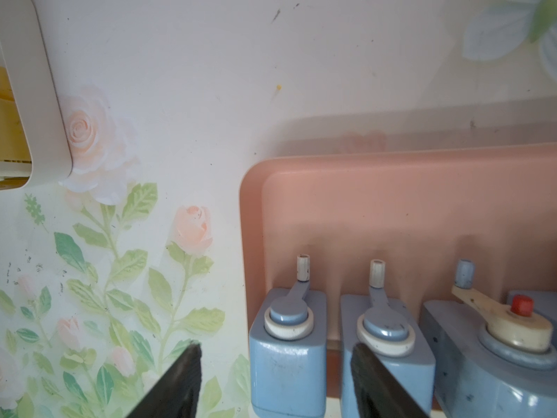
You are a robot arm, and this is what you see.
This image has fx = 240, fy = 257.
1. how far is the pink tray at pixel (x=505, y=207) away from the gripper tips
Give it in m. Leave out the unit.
0.205
